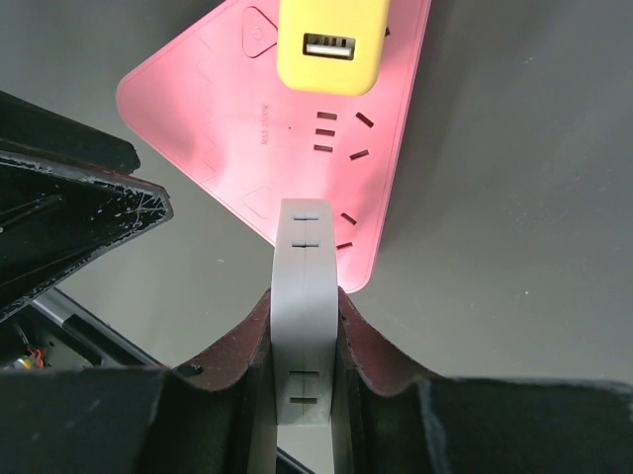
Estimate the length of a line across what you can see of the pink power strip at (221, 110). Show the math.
Real span ~ 11.4 cm
Edge pixels: (119, 89), (399, 148)
Span in the image = sqrt((399 - 119)**2 + (148 - 89)**2) = 286 px
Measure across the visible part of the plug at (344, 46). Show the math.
Real span ~ 2.6 cm
Edge pixels: (278, 44), (382, 48)
Span in the image = sqrt((382 - 278)**2 + (48 - 44)**2) = 104 px
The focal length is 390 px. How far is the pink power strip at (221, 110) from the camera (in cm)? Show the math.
Depth = focal length * real span / span in the image = 390 * 11.4 / 286 = 15.5 cm
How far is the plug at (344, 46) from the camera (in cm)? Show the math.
Depth = focal length * real span / span in the image = 390 * 2.6 / 104 = 9.8 cm
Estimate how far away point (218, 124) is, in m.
0.156
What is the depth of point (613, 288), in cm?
16.9
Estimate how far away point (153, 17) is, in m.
0.188
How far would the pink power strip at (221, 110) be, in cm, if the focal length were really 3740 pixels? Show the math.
Depth = focal length * real span / span in the image = 3740 * 11.4 / 286 = 149.1 cm
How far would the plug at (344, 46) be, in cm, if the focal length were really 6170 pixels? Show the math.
Depth = focal length * real span / span in the image = 6170 * 2.6 / 104 = 154.2 cm
